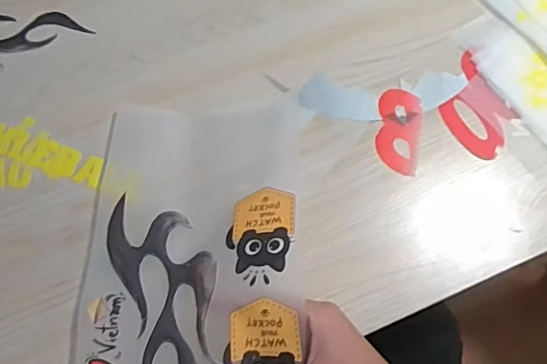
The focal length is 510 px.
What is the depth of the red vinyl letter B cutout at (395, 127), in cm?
48.2
